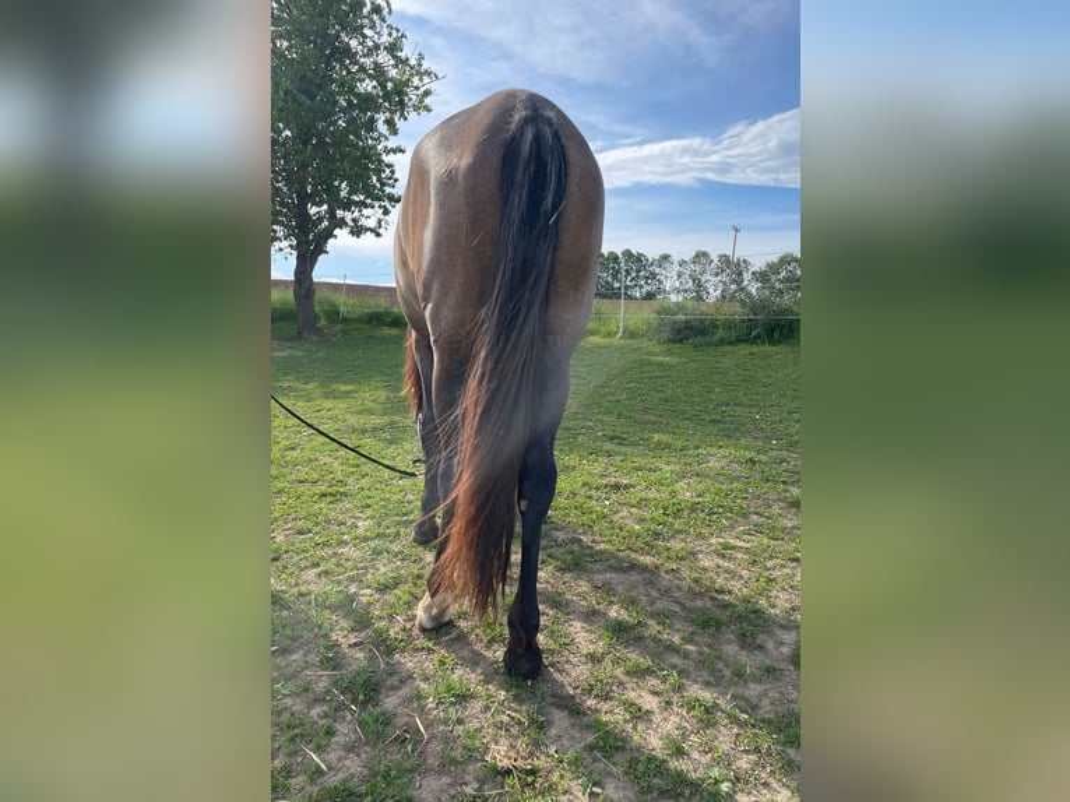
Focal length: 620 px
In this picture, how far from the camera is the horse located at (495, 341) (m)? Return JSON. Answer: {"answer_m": 1.533}
